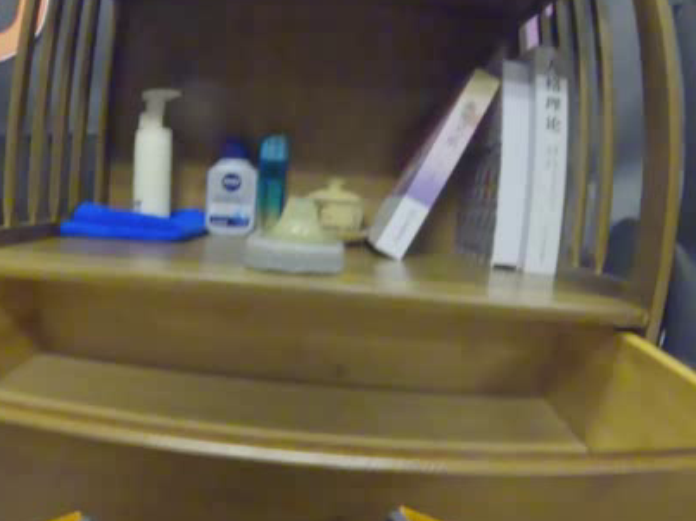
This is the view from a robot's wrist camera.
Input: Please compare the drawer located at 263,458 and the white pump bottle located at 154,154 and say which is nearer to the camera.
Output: the drawer
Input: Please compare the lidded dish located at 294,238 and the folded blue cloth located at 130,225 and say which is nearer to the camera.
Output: the lidded dish
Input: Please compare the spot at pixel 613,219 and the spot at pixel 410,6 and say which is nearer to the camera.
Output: the spot at pixel 410,6
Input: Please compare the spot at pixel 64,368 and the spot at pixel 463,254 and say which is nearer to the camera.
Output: the spot at pixel 64,368
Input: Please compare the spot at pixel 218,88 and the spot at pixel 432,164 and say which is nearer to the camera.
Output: the spot at pixel 432,164
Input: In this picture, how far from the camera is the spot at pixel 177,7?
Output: 653 mm
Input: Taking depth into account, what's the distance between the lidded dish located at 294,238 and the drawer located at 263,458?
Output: 271 mm
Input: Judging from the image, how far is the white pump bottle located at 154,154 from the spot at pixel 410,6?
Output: 396 mm
